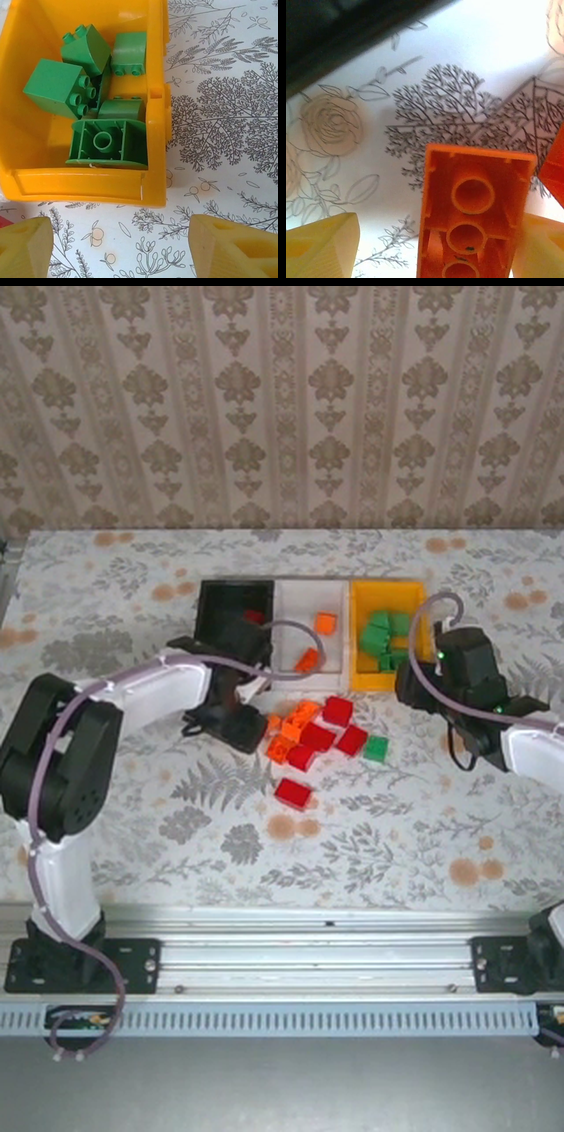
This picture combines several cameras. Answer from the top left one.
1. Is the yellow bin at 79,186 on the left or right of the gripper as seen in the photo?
left
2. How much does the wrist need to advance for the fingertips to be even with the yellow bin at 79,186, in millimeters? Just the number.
68
